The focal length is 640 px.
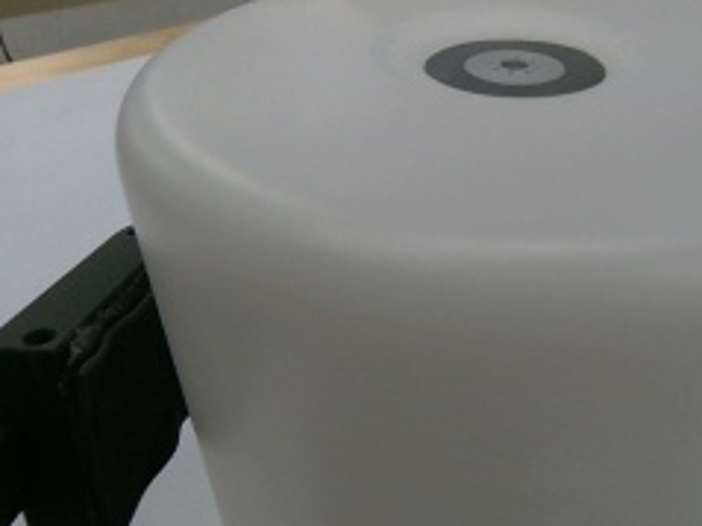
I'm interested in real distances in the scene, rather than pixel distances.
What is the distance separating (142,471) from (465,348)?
56 mm

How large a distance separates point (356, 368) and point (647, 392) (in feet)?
0.07

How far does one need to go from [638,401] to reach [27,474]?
0.217ft

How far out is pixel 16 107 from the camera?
1.136 feet

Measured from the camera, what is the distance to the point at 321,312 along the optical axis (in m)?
0.05

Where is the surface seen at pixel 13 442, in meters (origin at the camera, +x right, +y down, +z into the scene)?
(-0.036, 0.019, 0.074)

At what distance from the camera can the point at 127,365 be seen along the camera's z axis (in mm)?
78

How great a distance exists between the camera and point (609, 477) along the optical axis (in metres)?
0.05

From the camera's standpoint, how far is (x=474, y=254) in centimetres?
4.5

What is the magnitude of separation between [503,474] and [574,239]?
0.069 ft

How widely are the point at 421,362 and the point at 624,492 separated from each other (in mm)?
22

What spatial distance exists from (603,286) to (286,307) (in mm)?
24

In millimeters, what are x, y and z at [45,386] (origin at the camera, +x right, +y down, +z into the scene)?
(-32, 13, 71)

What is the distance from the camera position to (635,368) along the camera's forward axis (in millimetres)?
45

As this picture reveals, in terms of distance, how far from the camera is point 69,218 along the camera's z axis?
268 millimetres

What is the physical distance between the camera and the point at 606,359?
1.77 inches

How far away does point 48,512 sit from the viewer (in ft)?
0.26

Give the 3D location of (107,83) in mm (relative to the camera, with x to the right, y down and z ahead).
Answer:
(-136, -101, 367)
